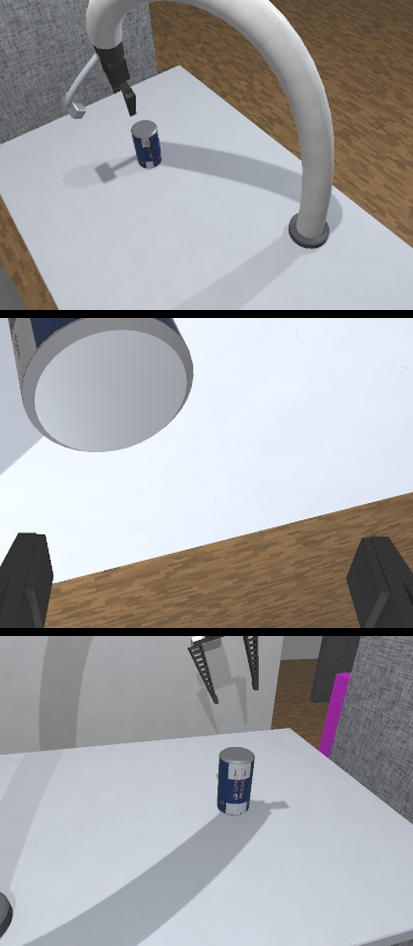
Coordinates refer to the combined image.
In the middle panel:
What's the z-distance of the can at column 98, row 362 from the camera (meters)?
0.192 m
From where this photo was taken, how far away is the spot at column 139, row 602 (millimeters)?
1937 mm
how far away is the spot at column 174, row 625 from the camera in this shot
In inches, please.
85.4 in
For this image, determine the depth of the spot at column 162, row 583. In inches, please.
74.4 in
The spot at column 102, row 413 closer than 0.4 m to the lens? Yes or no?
yes
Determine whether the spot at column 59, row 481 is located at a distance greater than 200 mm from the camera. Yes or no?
yes
